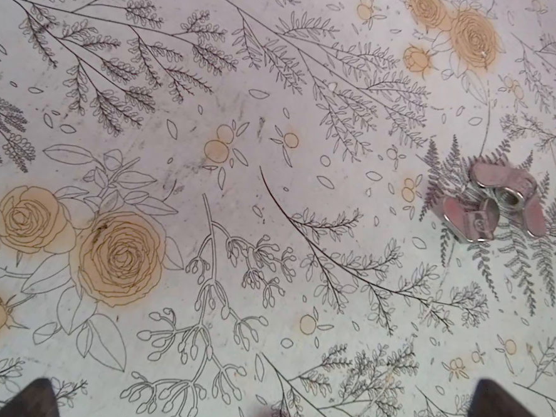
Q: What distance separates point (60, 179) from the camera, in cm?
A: 18.6 cm
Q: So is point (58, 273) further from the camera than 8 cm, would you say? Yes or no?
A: yes
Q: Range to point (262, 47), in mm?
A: 229 mm
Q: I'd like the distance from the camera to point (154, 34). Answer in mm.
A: 207 mm
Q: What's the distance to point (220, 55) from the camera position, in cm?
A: 22.0 cm
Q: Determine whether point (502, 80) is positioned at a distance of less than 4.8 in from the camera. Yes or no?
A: no
